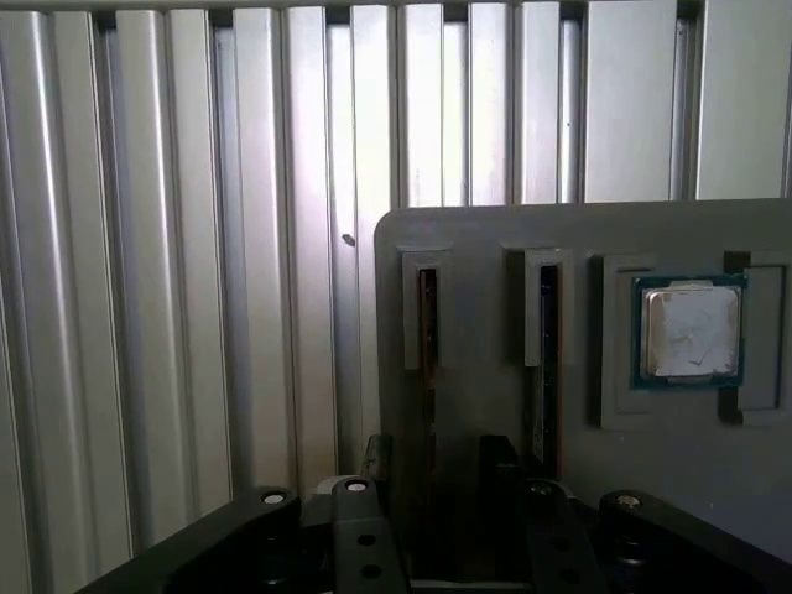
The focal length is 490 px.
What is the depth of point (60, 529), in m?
0.183
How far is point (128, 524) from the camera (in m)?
0.182
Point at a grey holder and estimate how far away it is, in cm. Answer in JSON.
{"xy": [495, 241], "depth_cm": 16.4}
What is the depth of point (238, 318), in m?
0.177
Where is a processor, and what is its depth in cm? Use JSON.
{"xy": [689, 327], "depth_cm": 15.6}
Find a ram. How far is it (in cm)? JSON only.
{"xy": [427, 316], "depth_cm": 15.7}
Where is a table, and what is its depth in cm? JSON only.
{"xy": [150, 248], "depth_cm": 17.3}
